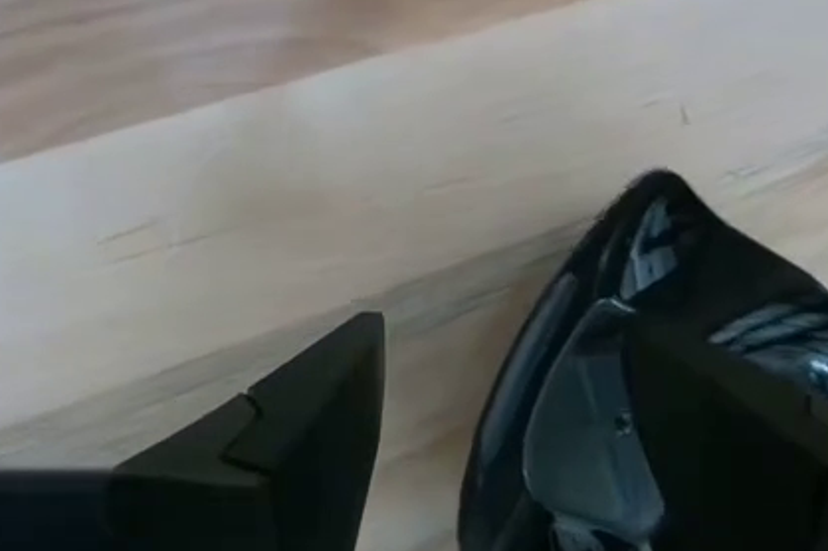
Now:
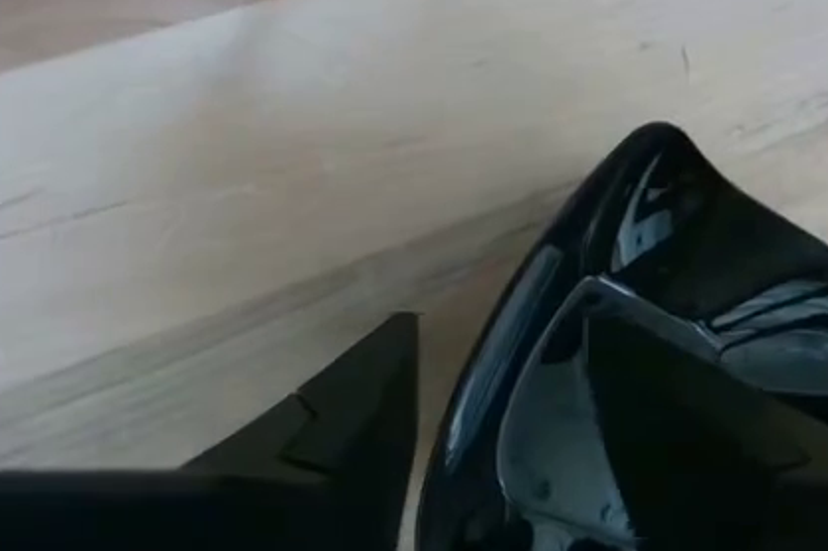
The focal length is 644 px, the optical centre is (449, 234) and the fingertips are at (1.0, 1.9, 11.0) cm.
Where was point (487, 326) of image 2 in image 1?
[515, 343]
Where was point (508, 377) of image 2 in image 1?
[530, 389]
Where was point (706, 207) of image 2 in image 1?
[702, 242]
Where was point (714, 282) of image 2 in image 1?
[710, 306]
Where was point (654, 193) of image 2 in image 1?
[657, 229]
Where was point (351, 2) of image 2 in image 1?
[403, 70]
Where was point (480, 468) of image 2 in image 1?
[509, 474]
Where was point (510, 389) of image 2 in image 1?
[533, 400]
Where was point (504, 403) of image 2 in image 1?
[528, 413]
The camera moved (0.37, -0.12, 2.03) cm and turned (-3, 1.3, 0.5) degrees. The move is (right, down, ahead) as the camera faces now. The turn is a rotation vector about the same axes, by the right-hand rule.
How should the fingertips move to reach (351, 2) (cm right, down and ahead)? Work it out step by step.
Match in image 1: (403, 70)
Lens distortion: small
Corrected for the turn = (403, 70) rotated by (3, -1.3, -0.5) degrees = (386, 34)
Shift in x = 386 - 351 = 35 px
Pixels from centre = 386 - 449 = -63 px
Depth = (focal length * move right - pixels from centre * move ahead) / shift = (644 * 0.37 - (-63) * 2.03) / 35 = (238.28 - (-127.89)) / 35 = 366.17 / 35 = 10.5 cm
Right of the camera = (x - centre x) * depth / focal length = (351 - 449) * 10.5 / 644 = -1.6 cm
Down from the camera = (y - centre y) * depth / focal length = (2 - 234) * 10.5 / 644 = -3.8 cm
Offset = (right, down, depth) - fingertips = (-1.6, -3.8, 10.5) - (1.0, 1.9, 11.0) = (-2.6, -5.7, -0.5) cm
Is that point where the fingertips would close? no
